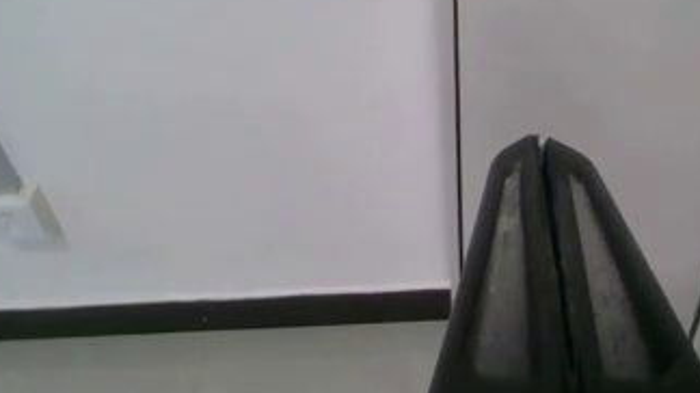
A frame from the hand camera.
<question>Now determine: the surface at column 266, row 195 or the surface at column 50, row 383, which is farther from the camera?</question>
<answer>the surface at column 50, row 383</answer>
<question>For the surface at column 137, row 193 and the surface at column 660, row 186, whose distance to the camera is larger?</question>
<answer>the surface at column 137, row 193</answer>
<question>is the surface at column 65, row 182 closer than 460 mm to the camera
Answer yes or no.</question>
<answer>no</answer>
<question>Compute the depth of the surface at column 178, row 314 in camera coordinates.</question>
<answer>1040 mm</answer>
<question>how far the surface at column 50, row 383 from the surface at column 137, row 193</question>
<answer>329 mm</answer>
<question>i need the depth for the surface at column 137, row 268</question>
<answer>992 mm</answer>
